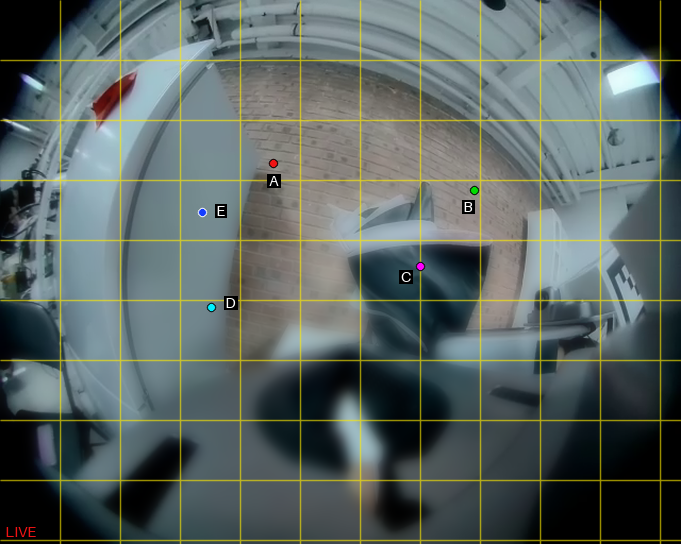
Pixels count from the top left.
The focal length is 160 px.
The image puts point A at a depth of 68.6 centimetres.
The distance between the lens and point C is 9.6 centimetres.
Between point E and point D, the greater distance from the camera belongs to point D.
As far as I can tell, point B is 85.6 centimetres from the camera.
